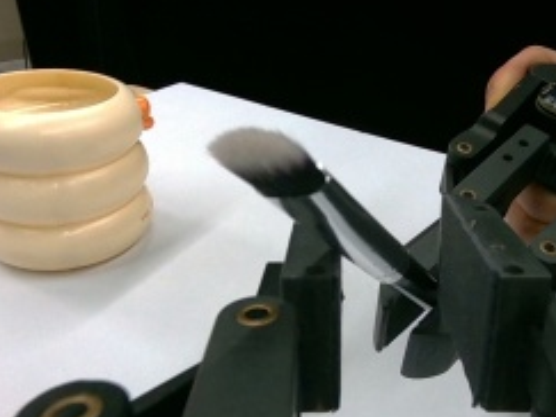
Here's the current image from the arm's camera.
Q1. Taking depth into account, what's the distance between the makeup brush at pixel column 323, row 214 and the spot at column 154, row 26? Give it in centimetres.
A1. 134.2

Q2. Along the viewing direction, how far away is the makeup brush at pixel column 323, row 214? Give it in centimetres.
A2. 7.1

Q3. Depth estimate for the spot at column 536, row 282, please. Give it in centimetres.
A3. 6.8

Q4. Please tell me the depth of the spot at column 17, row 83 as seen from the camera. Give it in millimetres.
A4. 331

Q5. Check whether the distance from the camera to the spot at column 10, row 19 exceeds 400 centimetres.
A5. No.

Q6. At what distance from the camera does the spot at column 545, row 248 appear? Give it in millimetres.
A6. 132

